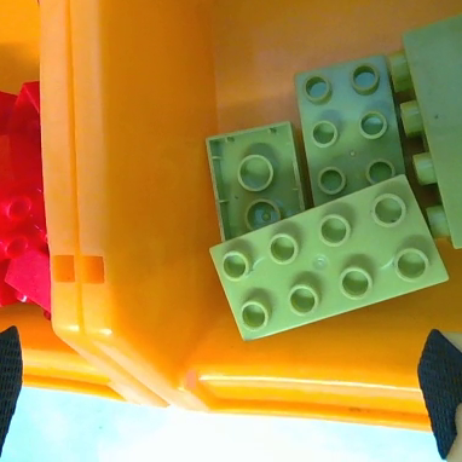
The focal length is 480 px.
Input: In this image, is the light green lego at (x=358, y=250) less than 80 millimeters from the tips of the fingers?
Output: yes
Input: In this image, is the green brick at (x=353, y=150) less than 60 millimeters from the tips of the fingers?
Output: no
